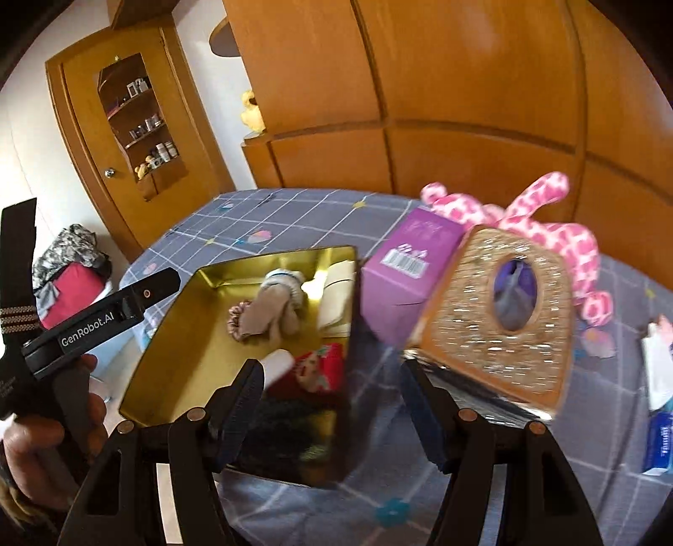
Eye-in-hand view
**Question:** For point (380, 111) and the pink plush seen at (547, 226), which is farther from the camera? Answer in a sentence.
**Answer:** Between point (380, 111) and the pink plush seen at (547, 226), the object deeper in the scene is point (380, 111).

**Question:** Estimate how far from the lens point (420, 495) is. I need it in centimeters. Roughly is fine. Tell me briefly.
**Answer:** Point (420, 495) lies at roughly 16 centimeters from the camera.

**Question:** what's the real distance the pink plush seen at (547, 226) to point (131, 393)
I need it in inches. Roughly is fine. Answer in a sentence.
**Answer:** Between the pink plush seen at (547, 226) and point (131, 393), the distance is 21 inches.

